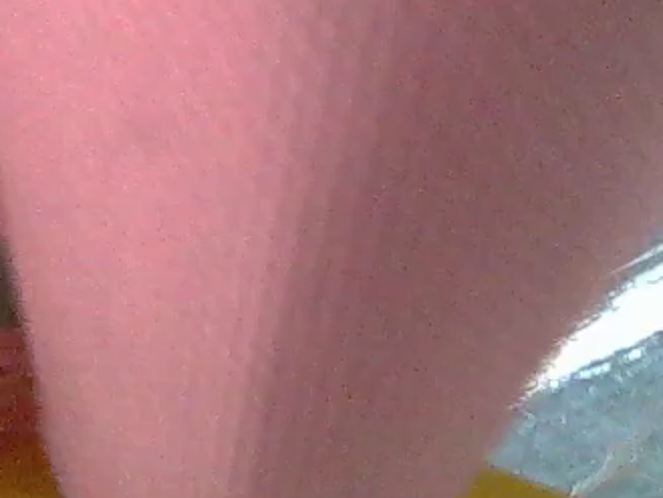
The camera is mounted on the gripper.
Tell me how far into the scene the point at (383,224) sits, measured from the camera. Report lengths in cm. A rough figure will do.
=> It's roughly 5 cm from the lens.
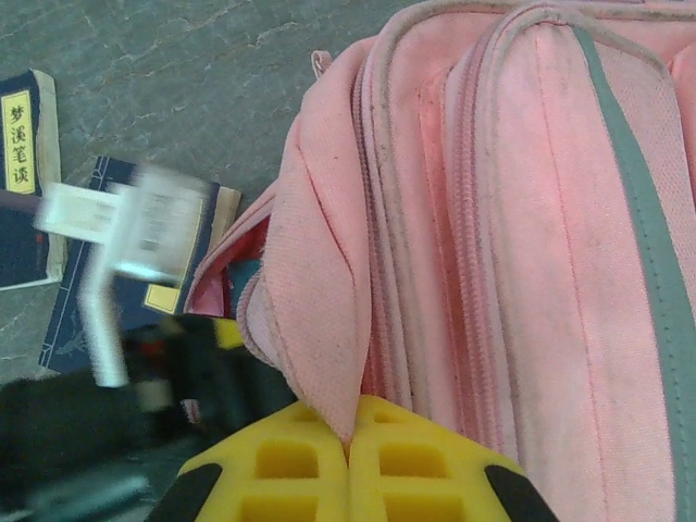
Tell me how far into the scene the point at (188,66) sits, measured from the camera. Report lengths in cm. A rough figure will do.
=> It's roughly 37 cm from the lens.
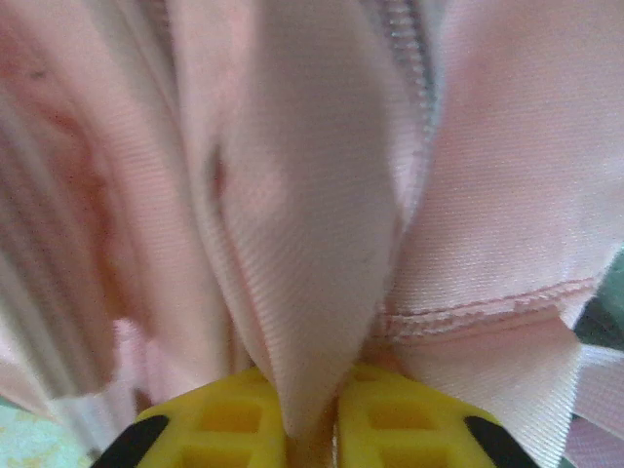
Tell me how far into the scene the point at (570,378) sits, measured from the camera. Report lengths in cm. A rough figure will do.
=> It's roughly 10 cm from the lens.
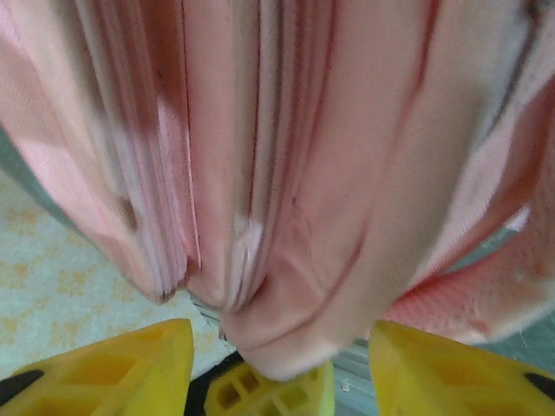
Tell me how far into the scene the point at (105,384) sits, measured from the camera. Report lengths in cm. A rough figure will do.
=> It's roughly 7 cm from the lens.
